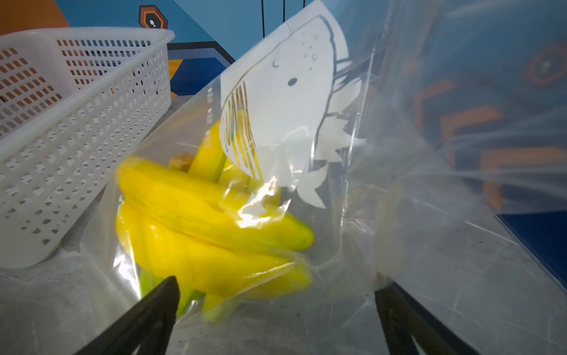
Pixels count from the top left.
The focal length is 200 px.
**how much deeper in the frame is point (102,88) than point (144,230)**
73 millimeters

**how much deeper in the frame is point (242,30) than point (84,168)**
166 millimeters

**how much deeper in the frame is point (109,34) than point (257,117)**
213 millimeters

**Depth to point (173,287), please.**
92 millimeters

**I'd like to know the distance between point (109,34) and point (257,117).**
387 millimeters

